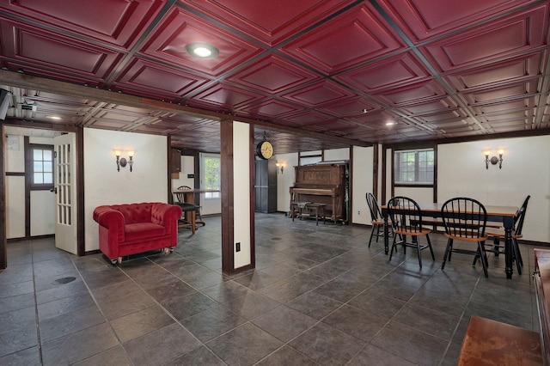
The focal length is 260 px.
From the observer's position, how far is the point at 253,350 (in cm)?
210

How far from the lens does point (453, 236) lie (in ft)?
12.5

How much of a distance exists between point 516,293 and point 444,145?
422 centimetres

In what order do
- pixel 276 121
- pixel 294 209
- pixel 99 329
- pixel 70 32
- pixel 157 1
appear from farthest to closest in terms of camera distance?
pixel 294 209, pixel 276 121, pixel 99 329, pixel 70 32, pixel 157 1

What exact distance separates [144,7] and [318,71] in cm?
146

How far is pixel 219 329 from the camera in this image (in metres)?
2.39

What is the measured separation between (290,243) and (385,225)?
6.29 ft

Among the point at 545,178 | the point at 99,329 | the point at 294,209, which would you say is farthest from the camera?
the point at 294,209

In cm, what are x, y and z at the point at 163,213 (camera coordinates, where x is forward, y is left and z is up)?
(478, 201, -55)

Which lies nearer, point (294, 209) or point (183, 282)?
point (183, 282)

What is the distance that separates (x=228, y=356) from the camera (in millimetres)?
2023

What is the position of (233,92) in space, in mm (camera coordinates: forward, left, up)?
(2898, 456, 993)

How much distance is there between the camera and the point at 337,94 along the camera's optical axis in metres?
3.08

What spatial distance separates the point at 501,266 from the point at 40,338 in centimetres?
571

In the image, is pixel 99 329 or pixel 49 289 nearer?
pixel 99 329

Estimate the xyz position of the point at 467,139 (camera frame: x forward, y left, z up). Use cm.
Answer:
(614, -445, 101)

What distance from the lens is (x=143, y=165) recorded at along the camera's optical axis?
556 cm

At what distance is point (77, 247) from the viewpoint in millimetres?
4730

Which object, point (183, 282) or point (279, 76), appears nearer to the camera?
point (279, 76)

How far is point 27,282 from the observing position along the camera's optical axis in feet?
11.5

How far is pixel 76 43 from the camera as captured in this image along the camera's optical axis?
1849mm

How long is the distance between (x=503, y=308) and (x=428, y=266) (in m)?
1.31

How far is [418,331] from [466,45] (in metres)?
2.37
